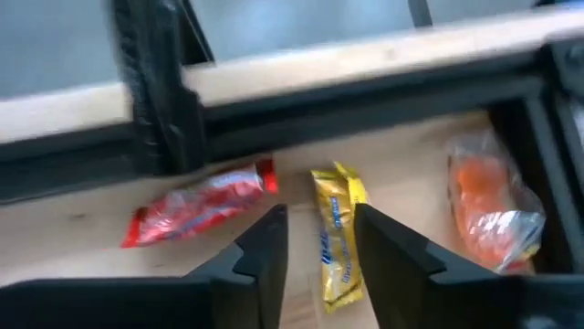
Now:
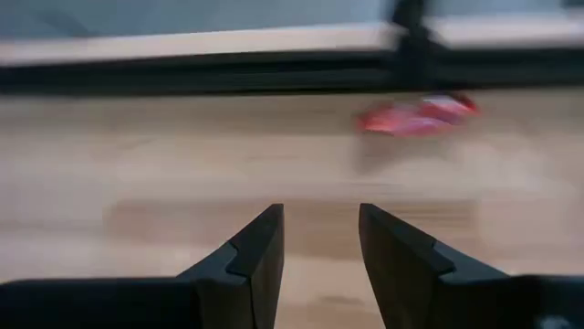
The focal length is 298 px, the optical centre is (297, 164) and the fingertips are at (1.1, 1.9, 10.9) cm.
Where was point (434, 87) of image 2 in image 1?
[217, 160]
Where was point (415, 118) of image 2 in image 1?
[201, 209]
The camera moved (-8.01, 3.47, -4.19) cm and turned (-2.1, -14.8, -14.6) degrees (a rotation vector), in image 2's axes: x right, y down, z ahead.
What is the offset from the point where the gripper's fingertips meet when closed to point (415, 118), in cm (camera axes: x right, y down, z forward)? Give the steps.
In image 1: (201, 209)
Lens distortion: small
Without the rotation = (201, 209) rotated by (2.1, 14.8, 14.6) degrees = (274, 181)
Shift in x = 274 - 415 = -141 px
Pixels from centre = 274 - 297 = -23 px
Depth = (focal length * move right - pixels from centre * move ahead) / shift = (298 * (-8.01) - (-23) * (-4.19)) / (-141) = (-2386.98 - 96.37) / (-141) = -2483.35 / (-141) = 17.6 cm
Right of the camera = (x - centre x) * depth / focal length = (415 - 297) * 17.6 / 298 = 7.0 cm
Down from the camera = (y - centre y) * depth / focal length = (118 - 164) * 17.6 / 298 = -2.7 cm
Offset = (right, down, depth) - fingertips = (7.0, -2.7, 17.6) - (1.1, 1.9, 10.9) = (5.9, -4.6, 6.7) cm
Between the fingers? no
